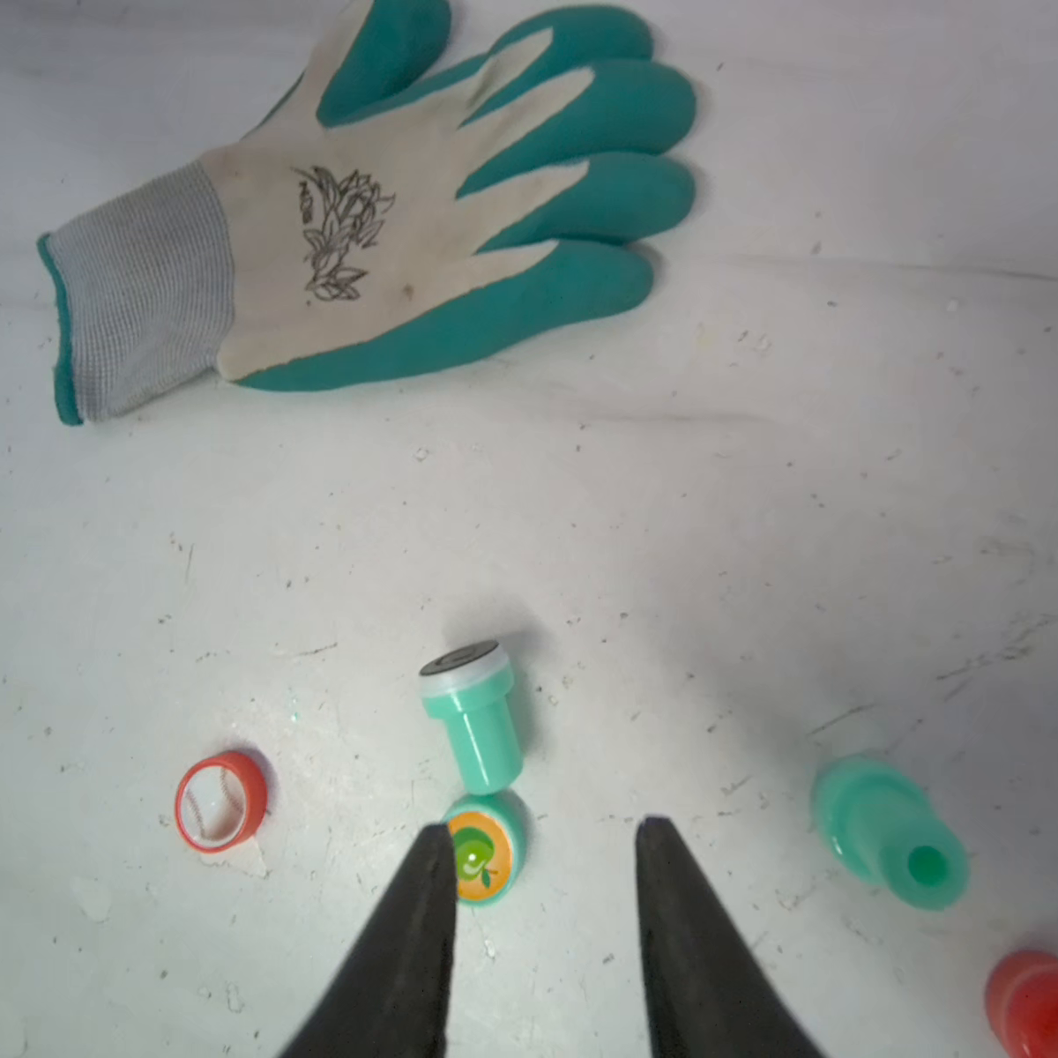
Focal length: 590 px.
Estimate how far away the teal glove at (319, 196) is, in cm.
20.6
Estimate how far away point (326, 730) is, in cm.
18.6
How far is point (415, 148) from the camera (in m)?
0.192
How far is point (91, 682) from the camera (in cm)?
20.1
